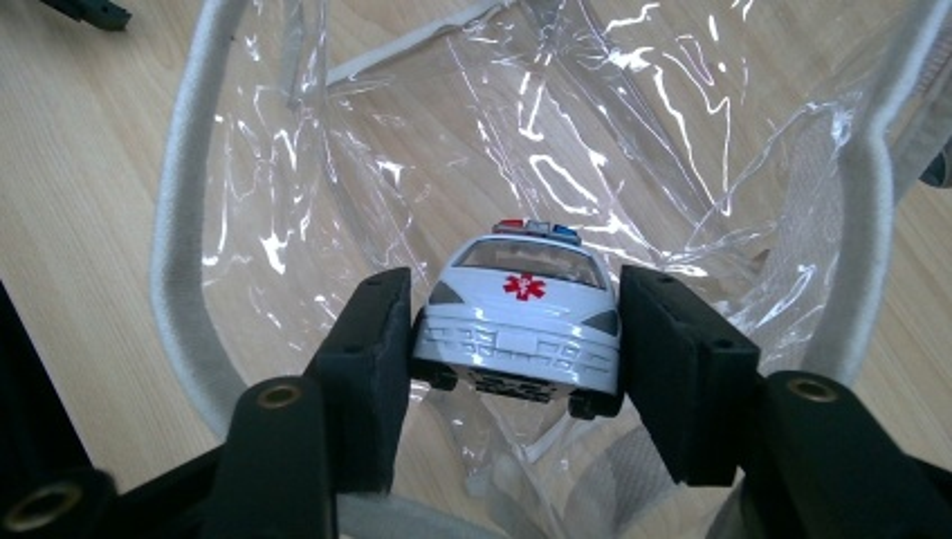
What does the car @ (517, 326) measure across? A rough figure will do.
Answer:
0.04 m.
